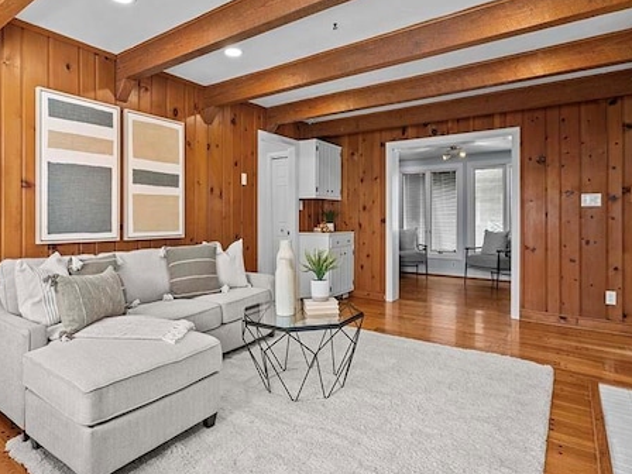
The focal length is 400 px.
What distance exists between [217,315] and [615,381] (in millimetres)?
2811

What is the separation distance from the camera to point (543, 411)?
94.9 inches

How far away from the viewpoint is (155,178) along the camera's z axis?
11.4ft

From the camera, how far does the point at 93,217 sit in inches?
118

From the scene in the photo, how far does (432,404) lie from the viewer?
2.44m

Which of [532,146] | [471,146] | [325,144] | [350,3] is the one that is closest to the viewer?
[350,3]

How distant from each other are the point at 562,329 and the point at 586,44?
2.64 m

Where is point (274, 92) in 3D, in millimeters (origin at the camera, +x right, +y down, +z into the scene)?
(-398, -1336, 3655)

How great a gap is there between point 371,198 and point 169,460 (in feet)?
14.5

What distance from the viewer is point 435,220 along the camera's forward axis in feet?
27.2

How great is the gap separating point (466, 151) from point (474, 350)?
5055 mm

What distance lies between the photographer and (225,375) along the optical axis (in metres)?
2.75

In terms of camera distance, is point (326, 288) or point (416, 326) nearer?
point (326, 288)

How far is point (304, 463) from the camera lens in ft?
5.91

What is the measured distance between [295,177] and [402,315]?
220 cm

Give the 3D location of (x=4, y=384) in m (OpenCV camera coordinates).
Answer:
(-1.63, 0.77, 1.98)

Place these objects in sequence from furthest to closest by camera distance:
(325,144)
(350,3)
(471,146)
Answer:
(471,146)
(325,144)
(350,3)

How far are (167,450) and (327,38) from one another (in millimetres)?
2870

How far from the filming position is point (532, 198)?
179 inches

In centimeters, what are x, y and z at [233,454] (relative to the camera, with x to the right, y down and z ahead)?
(-39, 101, 184)

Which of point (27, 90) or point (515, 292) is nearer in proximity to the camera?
point (27, 90)

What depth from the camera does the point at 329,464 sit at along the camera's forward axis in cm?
180

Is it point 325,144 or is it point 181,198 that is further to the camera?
point 325,144
